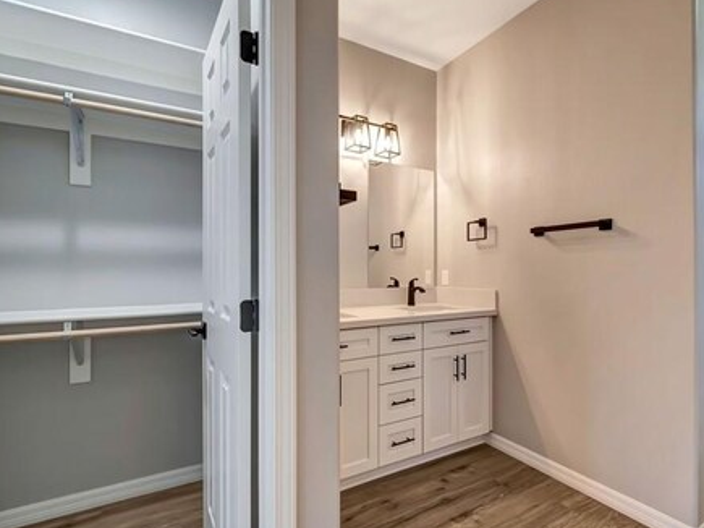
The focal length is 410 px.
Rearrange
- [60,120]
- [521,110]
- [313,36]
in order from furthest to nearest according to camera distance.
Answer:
1. [521,110]
2. [60,120]
3. [313,36]

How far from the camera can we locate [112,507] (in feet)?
6.40

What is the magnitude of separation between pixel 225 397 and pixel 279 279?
512 mm

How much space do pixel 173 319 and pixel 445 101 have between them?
2425 mm

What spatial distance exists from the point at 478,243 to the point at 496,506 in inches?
62.1

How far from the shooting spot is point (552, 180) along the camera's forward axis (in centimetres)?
231

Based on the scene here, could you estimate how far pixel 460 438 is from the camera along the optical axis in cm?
250

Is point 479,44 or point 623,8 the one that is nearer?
point 623,8

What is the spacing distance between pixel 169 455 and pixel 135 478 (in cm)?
18

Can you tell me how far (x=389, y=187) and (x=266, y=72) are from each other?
6.37 ft

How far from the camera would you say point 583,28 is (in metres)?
2.18

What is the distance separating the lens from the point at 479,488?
2170 millimetres

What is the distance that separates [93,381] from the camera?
1.96 meters

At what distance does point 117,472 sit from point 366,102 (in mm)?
2624

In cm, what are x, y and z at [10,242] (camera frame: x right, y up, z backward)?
(-152, 10, -179)

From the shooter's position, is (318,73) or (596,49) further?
(596,49)

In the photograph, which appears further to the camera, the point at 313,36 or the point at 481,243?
the point at 481,243

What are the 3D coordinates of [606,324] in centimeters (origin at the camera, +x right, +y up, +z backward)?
(128, -31, -205)

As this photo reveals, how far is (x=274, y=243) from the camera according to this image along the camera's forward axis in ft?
3.41

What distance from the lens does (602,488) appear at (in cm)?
204

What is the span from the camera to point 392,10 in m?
2.46

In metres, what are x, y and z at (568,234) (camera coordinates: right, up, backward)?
(1.18, 0.16, -2.23)

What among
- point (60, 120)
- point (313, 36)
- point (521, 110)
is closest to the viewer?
point (313, 36)
